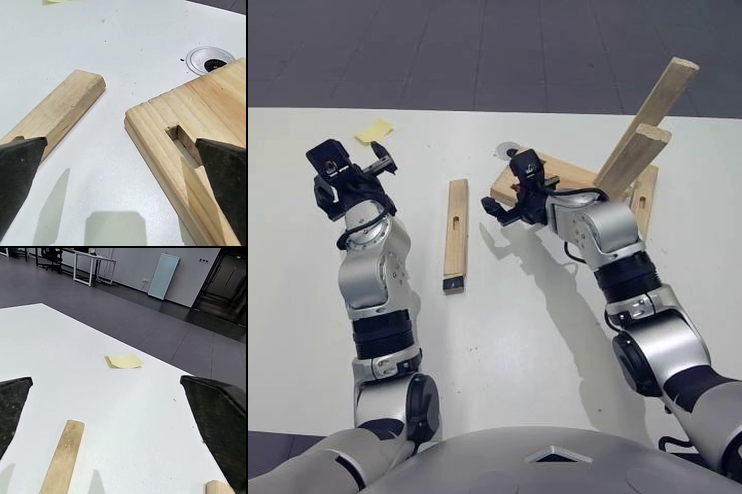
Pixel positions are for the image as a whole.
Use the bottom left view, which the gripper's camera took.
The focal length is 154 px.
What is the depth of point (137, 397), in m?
0.288
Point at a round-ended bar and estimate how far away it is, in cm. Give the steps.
Pixel: (63, 458)
Opposite edges: (53, 455), (75, 463)
Apparent size = sqrt((75 - 53)^2 + (463 - 455)^2) = 23 px
Actual size ≈ 2.5 cm
Distance from the camera = focal length * actual size / apparent size = 154 * 2.5 / 23 = 16.7 cm
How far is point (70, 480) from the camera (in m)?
0.161
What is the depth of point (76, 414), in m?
0.226
